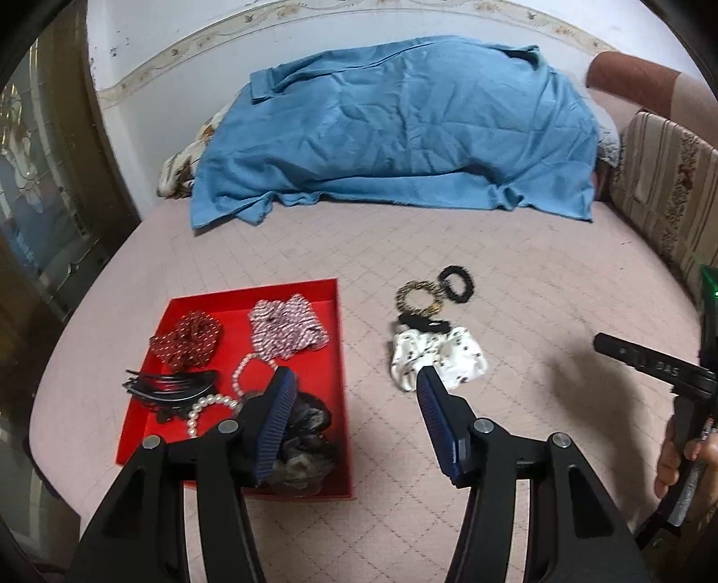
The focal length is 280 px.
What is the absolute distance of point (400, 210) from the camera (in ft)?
1.61

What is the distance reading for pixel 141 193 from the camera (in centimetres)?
85.3

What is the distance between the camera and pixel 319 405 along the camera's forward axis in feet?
0.67

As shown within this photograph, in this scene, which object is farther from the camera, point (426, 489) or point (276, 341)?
point (276, 341)

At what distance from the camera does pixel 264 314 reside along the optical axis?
0.29 meters

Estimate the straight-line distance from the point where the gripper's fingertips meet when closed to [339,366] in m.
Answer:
0.15

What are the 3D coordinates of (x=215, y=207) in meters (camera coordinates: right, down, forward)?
(-0.316, -0.208, 0.532)

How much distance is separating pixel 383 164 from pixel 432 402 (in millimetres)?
519

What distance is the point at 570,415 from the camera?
199mm

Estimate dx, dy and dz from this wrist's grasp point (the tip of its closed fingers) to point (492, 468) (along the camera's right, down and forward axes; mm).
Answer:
(34, 8, -76)

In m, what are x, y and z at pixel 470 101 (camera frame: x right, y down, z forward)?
(0.226, -0.395, 0.406)

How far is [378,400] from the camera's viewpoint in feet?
0.81

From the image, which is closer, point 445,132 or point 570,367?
point 570,367

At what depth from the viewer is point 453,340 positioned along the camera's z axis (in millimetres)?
245

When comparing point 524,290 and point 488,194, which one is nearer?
point 524,290

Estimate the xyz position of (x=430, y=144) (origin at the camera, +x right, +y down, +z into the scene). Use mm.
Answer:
(144, -308, 467)

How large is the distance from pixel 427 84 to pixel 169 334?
619mm

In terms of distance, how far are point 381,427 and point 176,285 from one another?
390 millimetres

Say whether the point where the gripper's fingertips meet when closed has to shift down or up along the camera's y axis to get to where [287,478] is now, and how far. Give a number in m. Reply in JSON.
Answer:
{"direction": "down", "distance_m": 0.084}

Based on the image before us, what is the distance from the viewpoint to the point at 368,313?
0.33 m

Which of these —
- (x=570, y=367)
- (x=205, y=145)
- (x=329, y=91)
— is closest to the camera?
(x=570, y=367)

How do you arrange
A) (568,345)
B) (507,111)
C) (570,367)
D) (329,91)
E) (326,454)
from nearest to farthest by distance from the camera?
(326,454)
(570,367)
(568,345)
(507,111)
(329,91)

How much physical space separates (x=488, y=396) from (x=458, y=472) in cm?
20.7

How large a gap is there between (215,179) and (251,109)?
254 mm

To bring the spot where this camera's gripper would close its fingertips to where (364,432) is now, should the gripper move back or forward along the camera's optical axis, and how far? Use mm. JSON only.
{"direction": "forward", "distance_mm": 94}

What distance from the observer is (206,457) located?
2.53 inches

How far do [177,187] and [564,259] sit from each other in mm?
923
